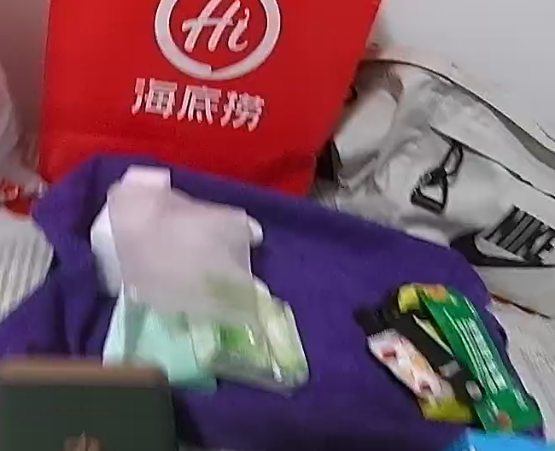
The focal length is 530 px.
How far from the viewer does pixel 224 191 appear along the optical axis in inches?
16.28

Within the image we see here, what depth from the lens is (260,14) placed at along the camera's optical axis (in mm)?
354

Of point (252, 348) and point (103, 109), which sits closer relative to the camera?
point (252, 348)

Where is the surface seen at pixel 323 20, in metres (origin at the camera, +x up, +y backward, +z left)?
(0.153, -0.368, -0.037)

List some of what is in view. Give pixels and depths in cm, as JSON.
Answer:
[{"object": "grey Nike bag", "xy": [485, 192], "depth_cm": 44.1}, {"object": "purple cloth", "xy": [338, 312], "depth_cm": 38.8}, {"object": "red paper bag", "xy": [212, 21], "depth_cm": 34.8}]

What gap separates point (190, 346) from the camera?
26.4 centimetres

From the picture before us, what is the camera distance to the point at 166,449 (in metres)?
0.190

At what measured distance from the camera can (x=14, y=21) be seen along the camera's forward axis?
401mm

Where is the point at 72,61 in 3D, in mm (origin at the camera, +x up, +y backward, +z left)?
(124, -343, 138)

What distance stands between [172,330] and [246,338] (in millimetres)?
42

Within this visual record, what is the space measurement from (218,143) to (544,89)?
0.448m

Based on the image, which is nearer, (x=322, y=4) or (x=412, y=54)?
(x=322, y=4)

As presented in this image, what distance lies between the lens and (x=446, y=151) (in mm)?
438

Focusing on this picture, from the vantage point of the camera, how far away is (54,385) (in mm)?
193

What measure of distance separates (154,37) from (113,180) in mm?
111

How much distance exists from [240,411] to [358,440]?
72 millimetres

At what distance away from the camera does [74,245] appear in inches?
11.70

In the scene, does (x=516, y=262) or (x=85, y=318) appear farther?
(x=516, y=262)
